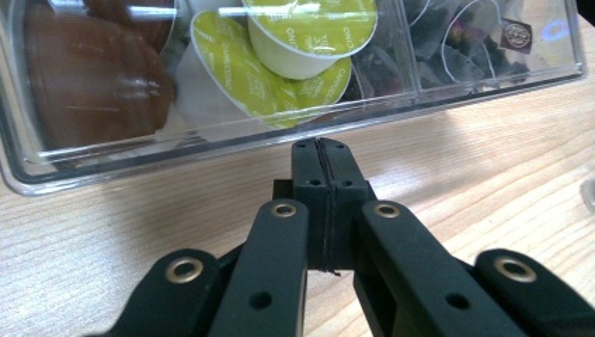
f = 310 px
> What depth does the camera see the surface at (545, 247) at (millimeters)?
206
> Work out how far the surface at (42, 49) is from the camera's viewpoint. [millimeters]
76
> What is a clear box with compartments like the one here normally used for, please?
It is normally used for storing small items and keeping them sorted.
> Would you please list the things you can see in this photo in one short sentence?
I can see a clear plastic container holding green-lidded pods, a brown item and some small sachets, on a wooden surface, with a black gripper in front.
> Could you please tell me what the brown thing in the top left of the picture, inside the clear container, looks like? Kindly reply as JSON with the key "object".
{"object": "a smooth, rounded brown item"}
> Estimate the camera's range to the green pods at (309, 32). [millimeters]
106
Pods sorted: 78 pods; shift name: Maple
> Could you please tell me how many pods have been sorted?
78 pods have been sorted.
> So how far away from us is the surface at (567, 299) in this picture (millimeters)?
51
